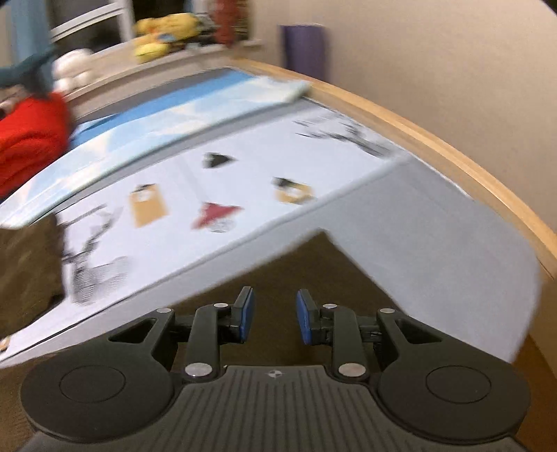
### Distance, the spot at pixel (491, 191) to the bed @ (435, 226)? Tell me briefly.
Looks like 17.6cm.

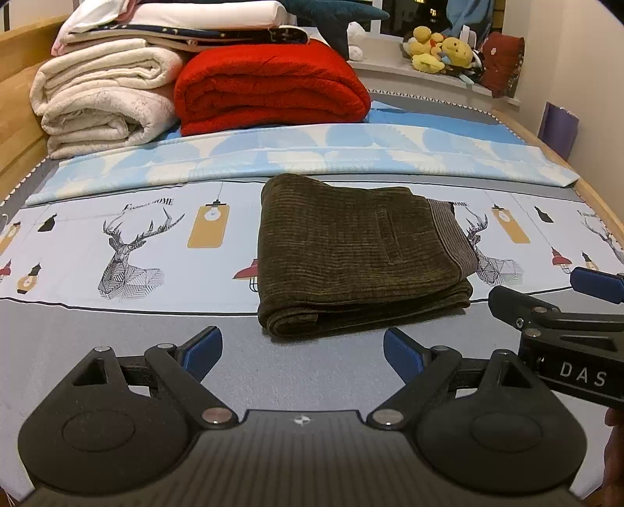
### Distance, the spot at pixel (448, 153) to the deer-print bed sheet @ (117, 241)? Tell me briefly.
Looks like 86.3cm.

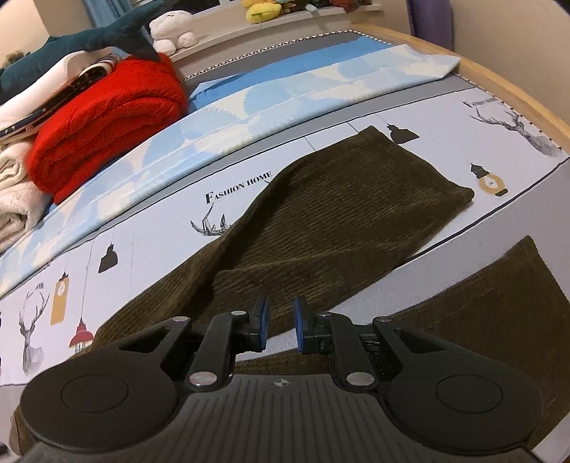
### Distance, the pants @ (341, 228) to the printed sheet @ (149, 242)? Tell me briefly.
Looks like 33.9cm.

